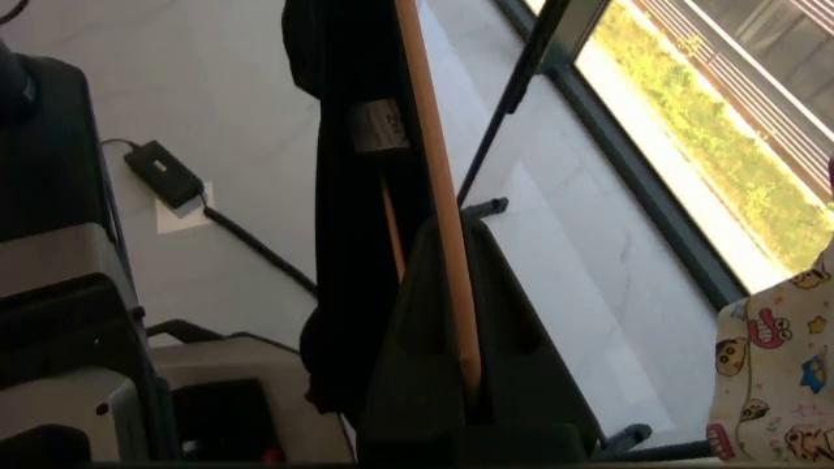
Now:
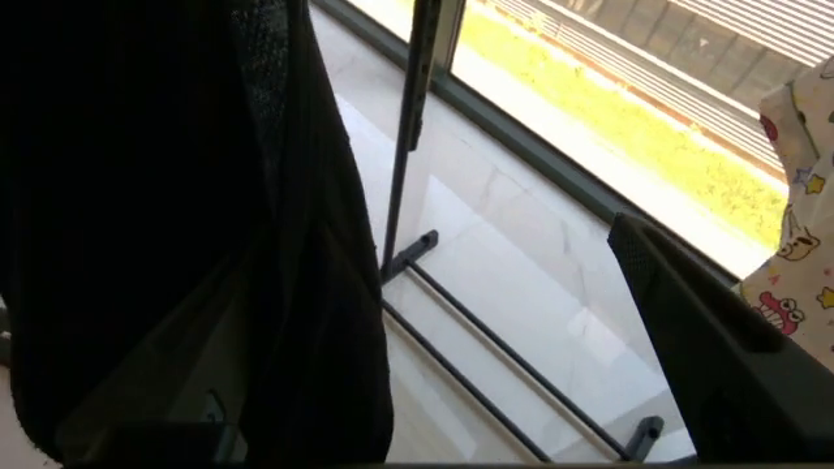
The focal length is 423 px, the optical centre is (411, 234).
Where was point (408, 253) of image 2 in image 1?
[478, 208]
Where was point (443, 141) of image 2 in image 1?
[542, 127]
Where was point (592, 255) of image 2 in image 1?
[645, 273]
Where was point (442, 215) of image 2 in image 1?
[516, 190]
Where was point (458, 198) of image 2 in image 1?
[538, 180]
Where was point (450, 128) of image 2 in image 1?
[554, 118]
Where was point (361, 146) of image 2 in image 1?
[469, 108]
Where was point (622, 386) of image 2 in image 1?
[624, 386]
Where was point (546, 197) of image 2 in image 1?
[621, 206]
